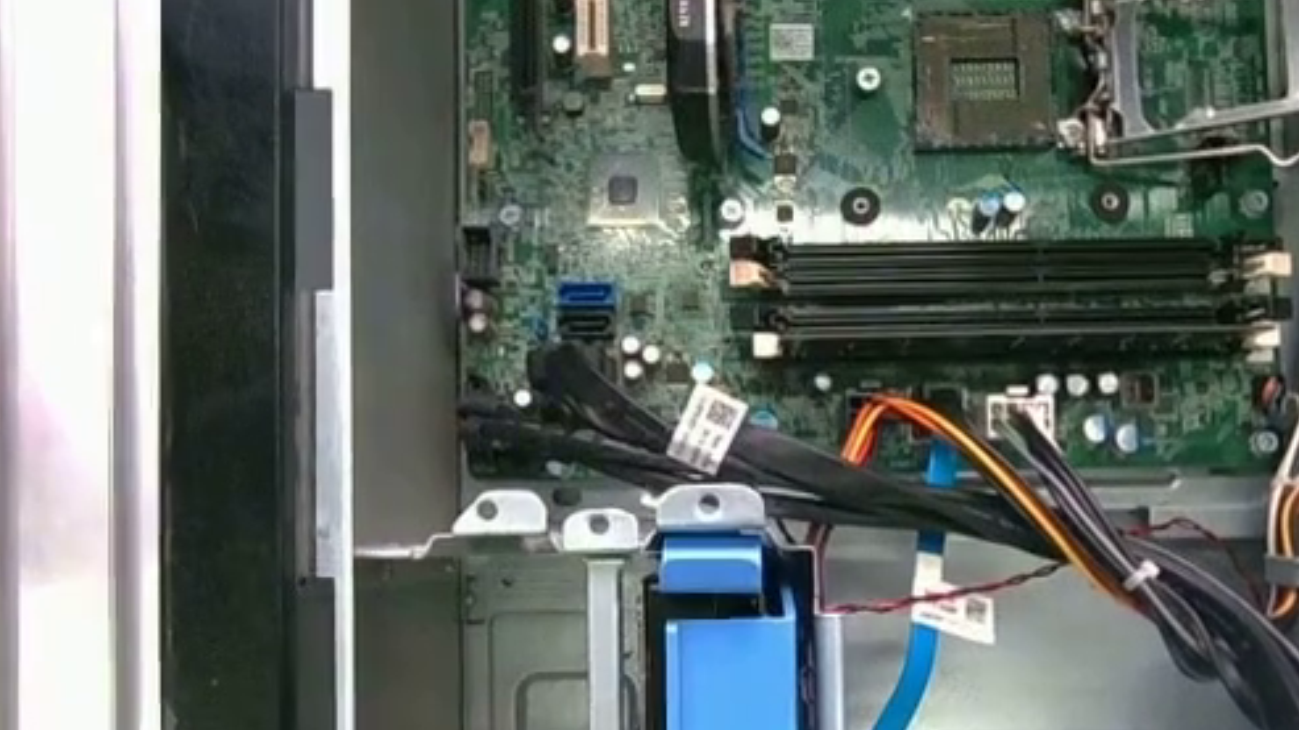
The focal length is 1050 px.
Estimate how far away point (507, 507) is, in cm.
17.1
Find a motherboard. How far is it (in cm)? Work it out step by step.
Location: (941, 125)
Edge pixels: (463, 155), (1274, 168)
Size in pixels = √((1274 − 463)² + (168 − 155)²) = 811 px
Actual size ≈ 24.3 cm
Depth = focal length × actual size / size in pixels = 1050 × 24.3 / 811 = 31.5 cm
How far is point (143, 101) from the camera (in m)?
0.34
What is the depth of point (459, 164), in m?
0.32
